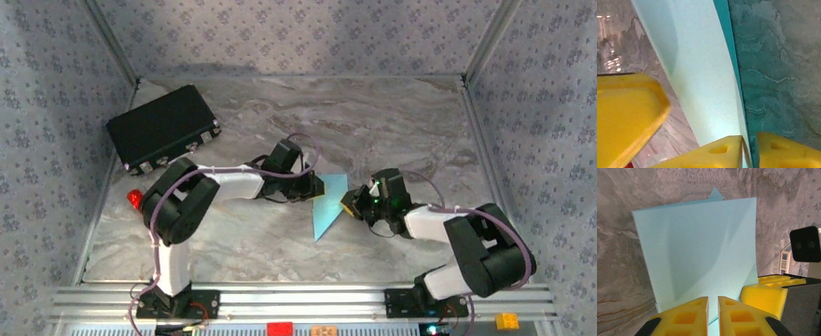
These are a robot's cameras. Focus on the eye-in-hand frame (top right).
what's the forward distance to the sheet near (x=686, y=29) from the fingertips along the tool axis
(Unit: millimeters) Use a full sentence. Moving straight along its axis, the tool tip reaches the level of the sheet near (x=686, y=29) after 70 millimeters.
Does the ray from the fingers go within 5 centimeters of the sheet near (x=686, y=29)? yes
